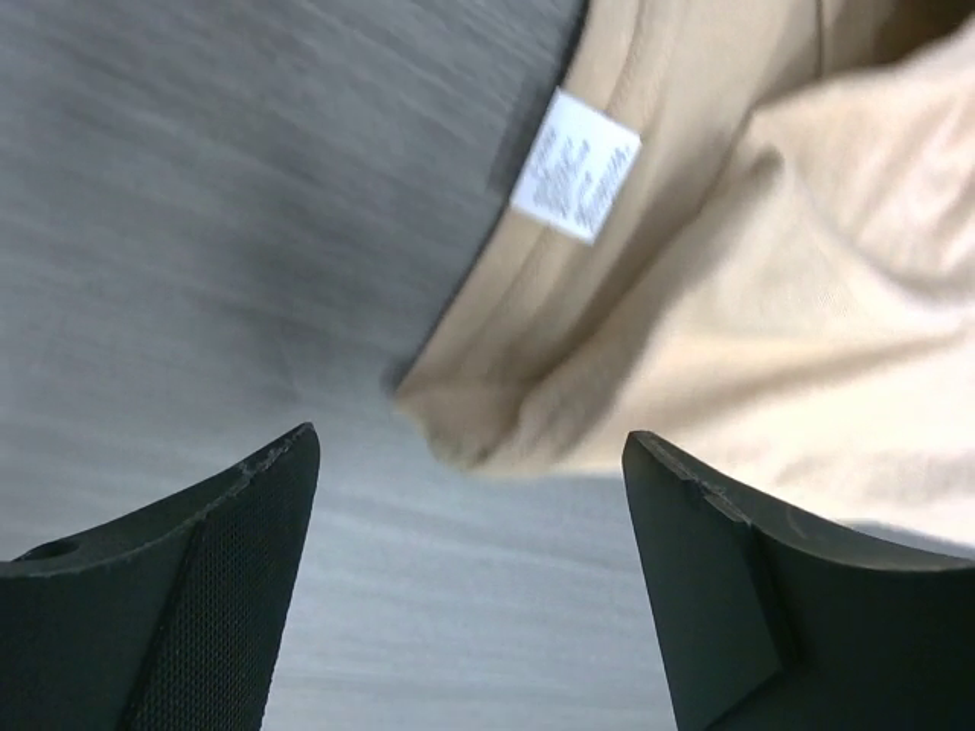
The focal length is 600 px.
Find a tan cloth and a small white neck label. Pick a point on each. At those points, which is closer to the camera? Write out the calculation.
Tan cloth: pixel (767, 311), depth ≈ 20.7 cm
Small white neck label: pixel (584, 153), depth ≈ 16.5 cm
Depths: 16.5 < 20.7
Closer to the camera: small white neck label
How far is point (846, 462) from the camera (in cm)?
25.1
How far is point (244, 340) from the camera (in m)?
0.15
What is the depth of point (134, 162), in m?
0.13
